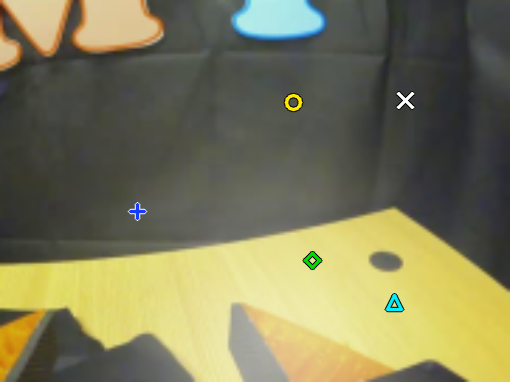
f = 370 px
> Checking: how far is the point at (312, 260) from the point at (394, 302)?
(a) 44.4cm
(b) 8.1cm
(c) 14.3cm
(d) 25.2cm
c
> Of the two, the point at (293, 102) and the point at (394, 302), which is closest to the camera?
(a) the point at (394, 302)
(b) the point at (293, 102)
a
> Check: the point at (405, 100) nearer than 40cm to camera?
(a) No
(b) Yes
a
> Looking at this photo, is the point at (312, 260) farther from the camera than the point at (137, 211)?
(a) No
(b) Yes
a
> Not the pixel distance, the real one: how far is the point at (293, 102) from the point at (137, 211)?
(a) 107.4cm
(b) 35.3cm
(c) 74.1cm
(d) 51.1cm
b
